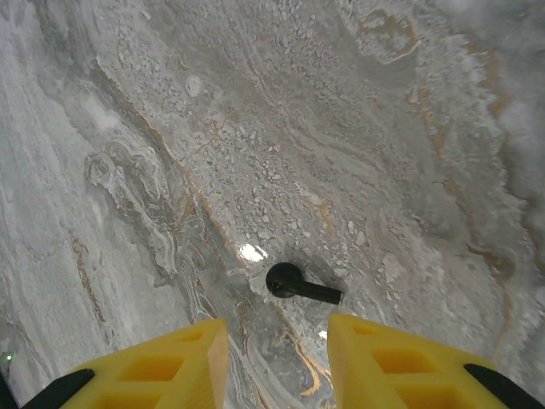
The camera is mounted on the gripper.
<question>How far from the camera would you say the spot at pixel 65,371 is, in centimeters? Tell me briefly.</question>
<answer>The spot at pixel 65,371 appears at a camera distance of 26.8 cm.</answer>
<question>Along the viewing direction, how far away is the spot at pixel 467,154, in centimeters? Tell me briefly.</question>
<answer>Looking through the camera, the spot at pixel 467,154 is about 10.8 cm away.</answer>
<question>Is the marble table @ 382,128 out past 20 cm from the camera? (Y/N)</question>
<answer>N</answer>
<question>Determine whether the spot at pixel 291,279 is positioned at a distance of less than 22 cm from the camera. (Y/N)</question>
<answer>Y</answer>
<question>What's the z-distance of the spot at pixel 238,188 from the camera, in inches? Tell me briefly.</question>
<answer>The distance between the lens and the spot at pixel 238,188 is 6.2 in.</answer>
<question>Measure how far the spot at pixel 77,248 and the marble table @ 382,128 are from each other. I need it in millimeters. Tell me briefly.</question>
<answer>The distance separating the spot at pixel 77,248 and the marble table @ 382,128 is roughly 224 mm.</answer>
